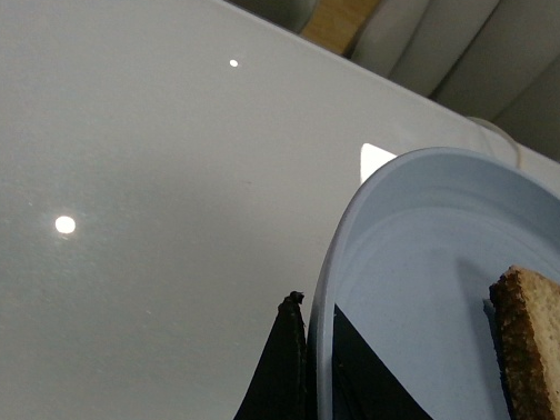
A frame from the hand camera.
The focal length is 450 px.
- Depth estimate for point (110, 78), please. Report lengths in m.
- 0.412m
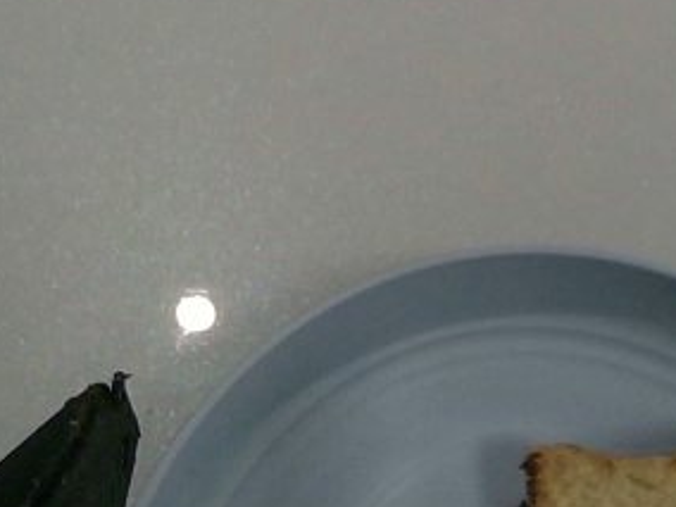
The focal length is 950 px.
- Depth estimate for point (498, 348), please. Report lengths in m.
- 0.242m
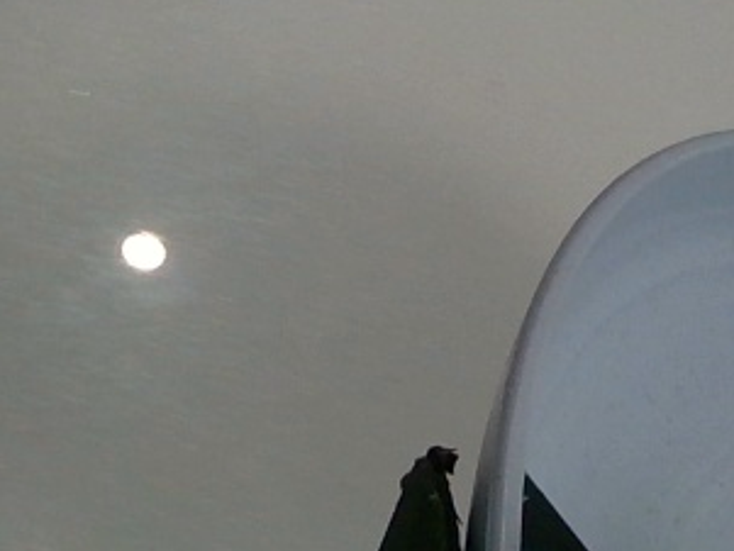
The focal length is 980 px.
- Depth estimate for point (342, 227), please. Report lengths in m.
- 0.307m
